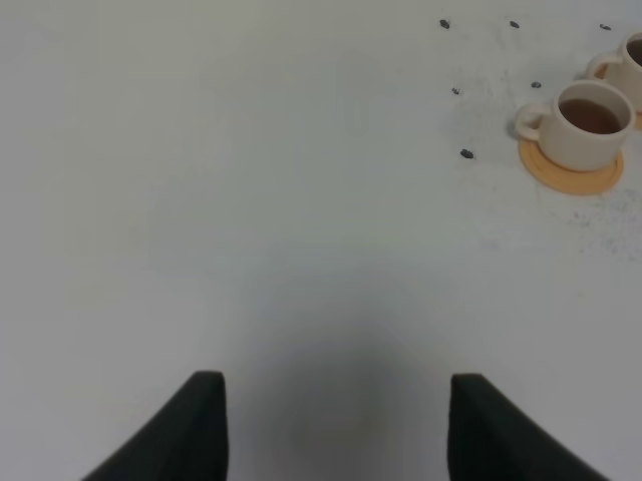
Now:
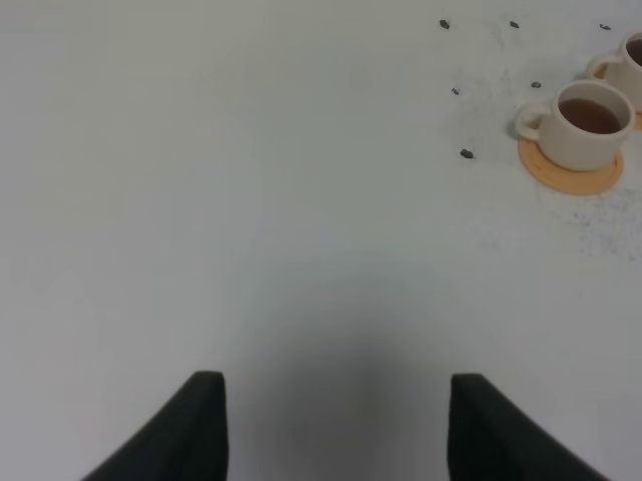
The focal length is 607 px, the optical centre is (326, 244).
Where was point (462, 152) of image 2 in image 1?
[463, 152]
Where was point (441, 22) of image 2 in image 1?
[442, 22]
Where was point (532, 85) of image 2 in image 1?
[532, 85]
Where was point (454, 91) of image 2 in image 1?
[454, 91]
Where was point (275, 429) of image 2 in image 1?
[273, 429]
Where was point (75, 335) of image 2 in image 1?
[73, 334]
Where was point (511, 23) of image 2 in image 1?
[511, 23]
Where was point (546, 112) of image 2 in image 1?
[546, 112]
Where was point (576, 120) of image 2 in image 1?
[576, 120]
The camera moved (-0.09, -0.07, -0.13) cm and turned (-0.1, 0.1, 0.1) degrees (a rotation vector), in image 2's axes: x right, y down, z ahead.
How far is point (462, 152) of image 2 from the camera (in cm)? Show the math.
Match in image 1: (463, 152)
Lens distortion: small
Without the rotation = (463, 152) rotated by (0.1, -0.1, -0.1) degrees = (462, 151)
Shift in y = 151 - 152 = -1 px, too small to triangulate
Depth ≈ 43.8 cm
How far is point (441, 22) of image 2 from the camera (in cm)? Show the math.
Match in image 1: (442, 22)
Lens distortion: small
Without the rotation = (442, 22) rotated by (0.1, -0.1, -0.1) degrees = (441, 21)
Shift in y = 21 - 22 = -1 px, too small to triangulate
Depth ≈ 51.4 cm
